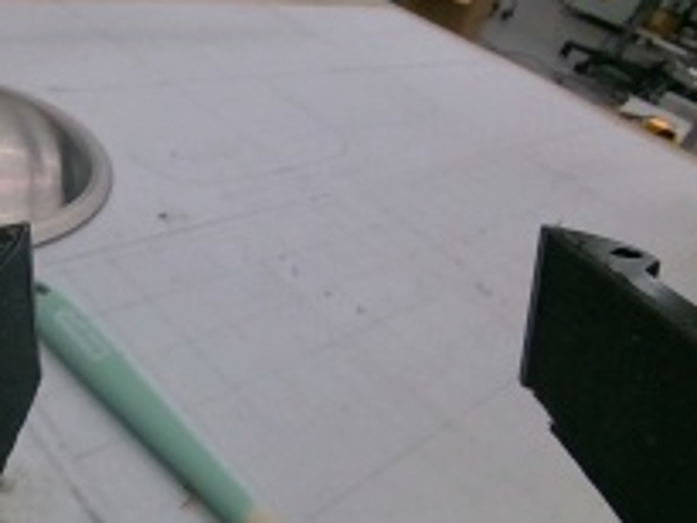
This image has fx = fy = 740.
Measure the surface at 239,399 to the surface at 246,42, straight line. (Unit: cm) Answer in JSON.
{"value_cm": 36.1}
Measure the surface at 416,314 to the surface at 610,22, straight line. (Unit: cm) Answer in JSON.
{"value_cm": 464.9}
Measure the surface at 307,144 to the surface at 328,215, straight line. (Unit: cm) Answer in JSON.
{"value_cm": 7.7}
